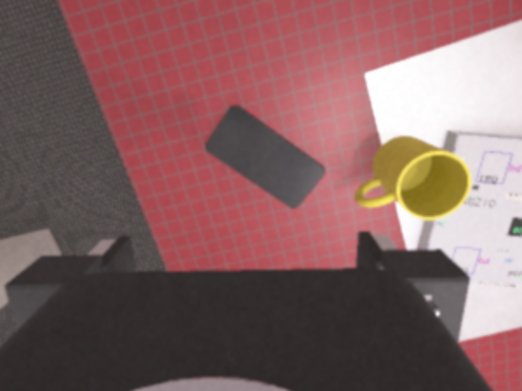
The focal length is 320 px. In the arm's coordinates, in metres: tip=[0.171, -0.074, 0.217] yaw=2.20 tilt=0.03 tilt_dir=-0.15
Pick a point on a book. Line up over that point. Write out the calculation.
Book: pixel (498, 204)
Where the gripper would land: (261, 141)
Gap right in the image ≈ 0.285 m
Gap up in the image ≈ -0.079 m
Image right, in the arm's axes = (cos(yaw), sin(yaw)) = (cos(2.20), sin(2.20)) = (-0.589, 0.808)
Image up, in the arm's axes = (-sin(yaw), cos(yaw)) = (-0.808, -0.589)
Move = gap right × image right + gap up × image up = 0.285 × (-0.589, 0.808) + (-0.079) × (-0.808, -0.589) = (-0.104, 0.277) m
New position = tip + move = (0.171, -0.074) + (-0.104, 0.277) = (0.067, 0.203) m
Length of the move = √((-0.104)² + 0.277²) = 0.296 m
Lined up before moving (within 0.02 m)? 0.296 ≥ 0.02, so no
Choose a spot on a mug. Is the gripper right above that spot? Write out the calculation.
Mug: pixel (421, 183)
Where the gripper would land: (261, 141)
Gap right in the image ≈ 0.198 m
Gap up in the image ≈ -0.058 m
Image right, in the arm's axes = (cos(yaw), sin(yaw)) = (cos(2.20), sin(2.20)) = (-0.589, 0.808)
Image up, in the arm's axes = (-sin(yaw), cos(yaw)) = (-0.808, -0.589)
Move = gap right × image right + gap up × image up = 0.198 × (-0.589, 0.808) + (-0.058) × (-0.808, -0.589) = (-0.070, 0.194) m
New position = tip + move = (0.171, -0.074) + (-0.070, 0.194) = (0.101, 0.120) m
Length of the move = √((-0.070)² + 0.194²) = 0.206 m
Lined up (within 0.02 m)? 0.206 ≥ 0.02, so no
